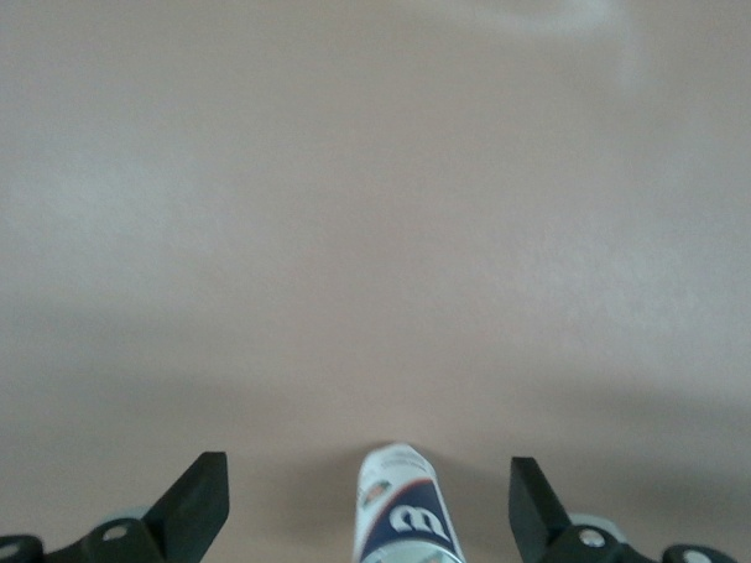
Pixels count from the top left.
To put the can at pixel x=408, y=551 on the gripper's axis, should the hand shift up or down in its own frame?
down
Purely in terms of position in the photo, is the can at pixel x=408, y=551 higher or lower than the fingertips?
lower
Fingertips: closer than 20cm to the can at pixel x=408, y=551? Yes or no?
yes
